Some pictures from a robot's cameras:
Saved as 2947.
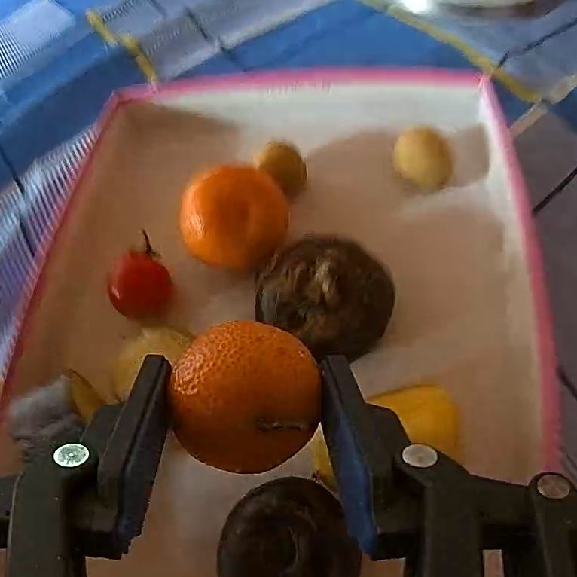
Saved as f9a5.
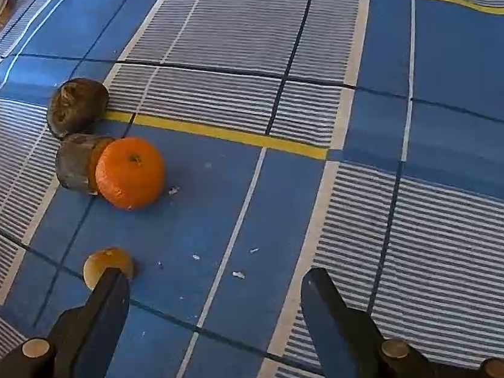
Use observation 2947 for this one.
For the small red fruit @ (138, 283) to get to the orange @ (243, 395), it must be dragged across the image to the right.
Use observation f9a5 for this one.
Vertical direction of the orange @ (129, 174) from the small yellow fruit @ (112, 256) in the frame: up
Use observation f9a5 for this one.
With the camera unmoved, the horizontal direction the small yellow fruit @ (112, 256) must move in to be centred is right.
